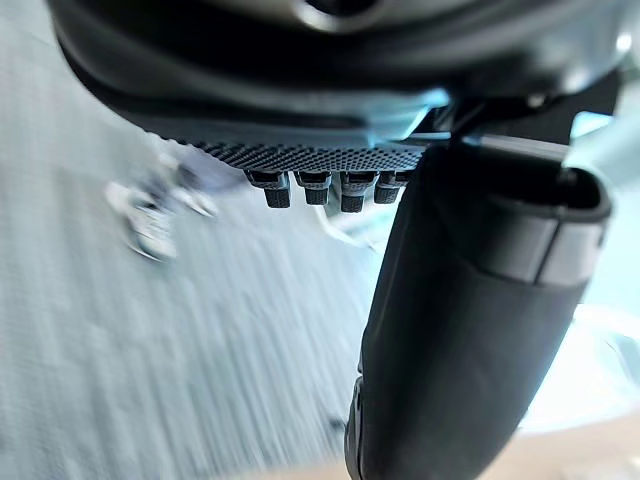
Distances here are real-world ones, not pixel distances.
Euclidean distance point <60, 262> to point <101, 234> ... 0.135 metres.
front-most of point <92, 202>, point <60, 262> ... Point <60, 262>.
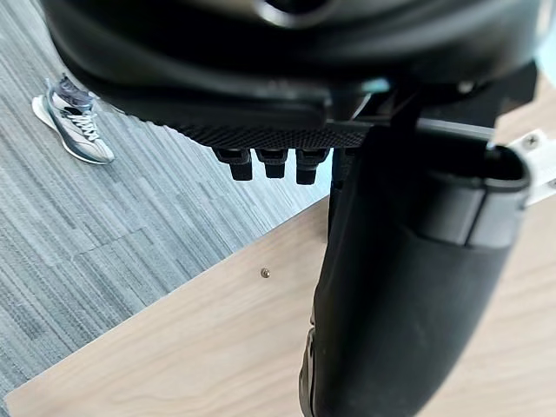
Euclidean distance point <111, 271> to point <33, 133> ... 0.502 metres.
front-most of point <330, 101>, point <111, 271> ... Point <330, 101>.
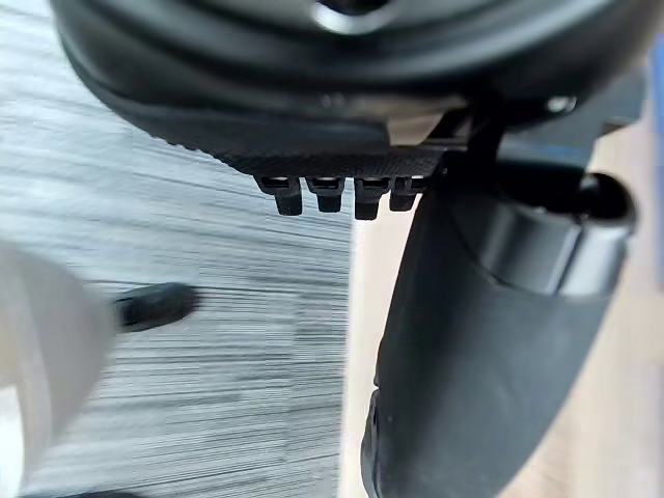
Euclidean distance point <91, 199> to point <391, 335> ... 0.601 metres.
front-most of point <66, 379>, point <391, 335> ... Point <391, 335>.
